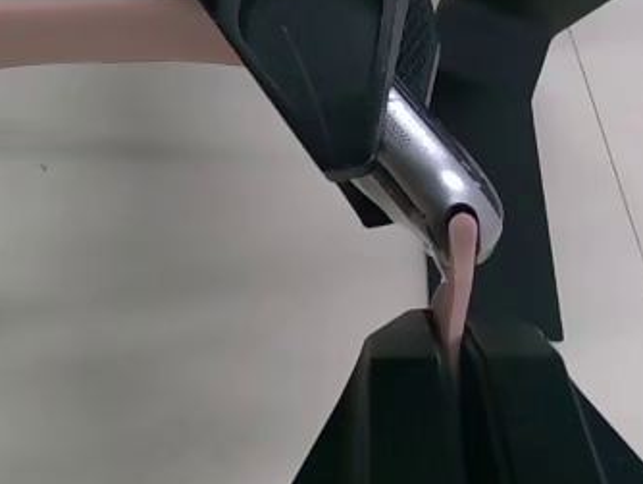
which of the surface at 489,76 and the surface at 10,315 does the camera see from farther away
surface at 489,76

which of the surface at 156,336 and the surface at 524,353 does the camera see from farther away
surface at 156,336

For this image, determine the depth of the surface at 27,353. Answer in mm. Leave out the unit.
160

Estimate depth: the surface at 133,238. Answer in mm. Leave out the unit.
180

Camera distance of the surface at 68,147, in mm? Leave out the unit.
179

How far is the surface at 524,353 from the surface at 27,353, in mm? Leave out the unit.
119

